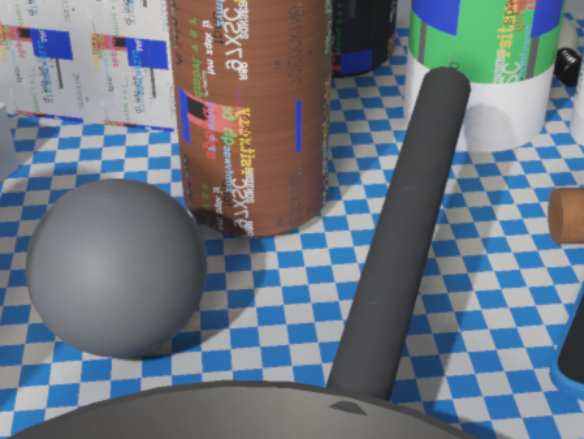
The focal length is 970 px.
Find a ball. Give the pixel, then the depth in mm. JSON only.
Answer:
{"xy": [116, 267], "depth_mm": 340}

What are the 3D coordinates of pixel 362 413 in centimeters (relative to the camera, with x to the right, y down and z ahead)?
(2.2, 6.1, 30.6)

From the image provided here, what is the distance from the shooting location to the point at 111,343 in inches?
13.87

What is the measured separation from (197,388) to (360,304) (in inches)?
2.53

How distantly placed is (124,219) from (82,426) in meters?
0.078

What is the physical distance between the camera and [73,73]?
0.502 meters

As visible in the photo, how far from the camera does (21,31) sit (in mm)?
493

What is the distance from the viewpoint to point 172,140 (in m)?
0.507

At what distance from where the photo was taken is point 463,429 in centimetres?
35.5

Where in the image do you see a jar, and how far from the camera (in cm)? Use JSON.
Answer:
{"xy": [251, 59], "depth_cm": 38.0}

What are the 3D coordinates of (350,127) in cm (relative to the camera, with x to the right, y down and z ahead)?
(3.1, -4.9, 51.7)

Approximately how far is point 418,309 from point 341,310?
0.105 feet

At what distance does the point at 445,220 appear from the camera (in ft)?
1.484

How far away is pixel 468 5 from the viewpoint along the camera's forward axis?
0.451 meters

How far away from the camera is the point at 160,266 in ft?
1.136
